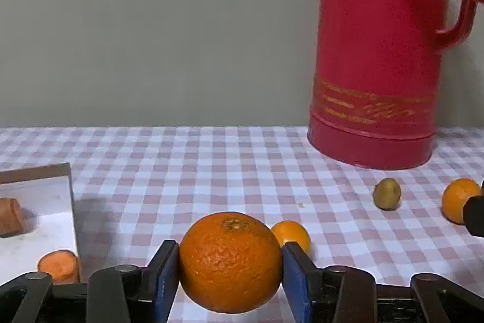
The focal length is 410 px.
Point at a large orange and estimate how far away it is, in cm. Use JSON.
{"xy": [230, 254], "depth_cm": 13.3}
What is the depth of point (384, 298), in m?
0.093
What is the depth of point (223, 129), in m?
0.502
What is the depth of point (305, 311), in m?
0.102
